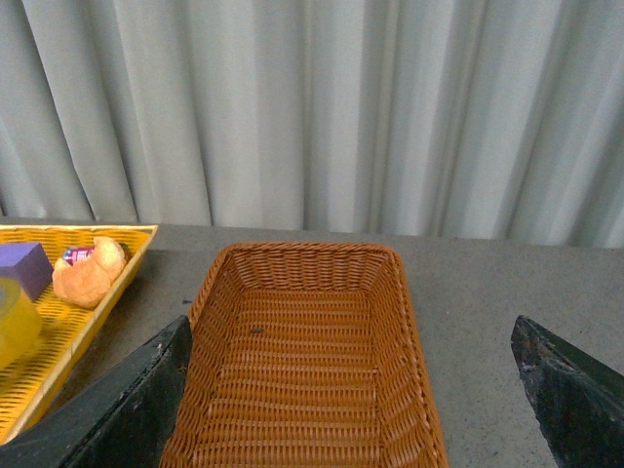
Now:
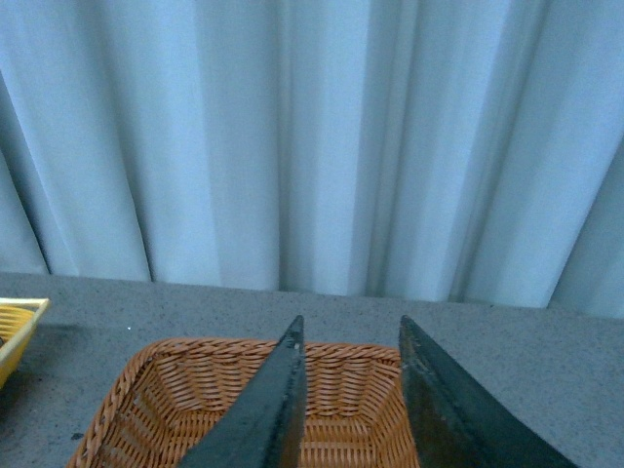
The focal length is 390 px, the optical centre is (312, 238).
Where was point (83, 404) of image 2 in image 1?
[184, 288]
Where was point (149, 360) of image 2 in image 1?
[229, 254]
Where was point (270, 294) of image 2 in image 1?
[298, 232]
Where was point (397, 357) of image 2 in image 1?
[382, 248]
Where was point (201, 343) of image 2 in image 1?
[260, 244]
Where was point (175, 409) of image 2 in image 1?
[245, 285]
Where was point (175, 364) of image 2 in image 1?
[244, 257]
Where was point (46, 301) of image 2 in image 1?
[156, 227]
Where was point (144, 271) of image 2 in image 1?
[207, 218]
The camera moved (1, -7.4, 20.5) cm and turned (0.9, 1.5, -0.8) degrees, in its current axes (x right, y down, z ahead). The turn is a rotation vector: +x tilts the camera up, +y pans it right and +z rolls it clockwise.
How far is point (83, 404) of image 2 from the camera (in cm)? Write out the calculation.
Same point in image 1: (184, 288)
Lens distortion: small
Corrected for the turn = (184, 288) rotated by (-0.9, -1.5, 0.8) degrees = (172, 293)
Shift in y = 293 − 404 = -111 px
Pixels from centre = 293 − 238 = 55 px
Depth = (focal length × move down − pixels from centre × move ahead) ÷ shift = (390 × (-7.4) − 55 × 20.5) ÷ (-111) = (-2886 − 1127.5) ÷ (-111) = -4013.5 ÷ (-111) = 36.2 cm
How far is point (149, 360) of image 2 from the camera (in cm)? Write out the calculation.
Same point in image 1: (229, 254)
Lens distortion: small
Corrected for the turn = (229, 254) rotated by (-0.9, -1.5, 0.8) degrees = (218, 259)
Shift in y = 259 − 360 = -101 px
Pixels from centre = 259 − 238 = 21 px
Depth = (focal length × move down − pixels from centre × move ahead) ÷ shift = (390 × (-7.4) − 21 × 20.5) ÷ (-101) = (-2886 − 430.5) ÷ (-101) = -3316.5 ÷ (-101) = 32.8 cm
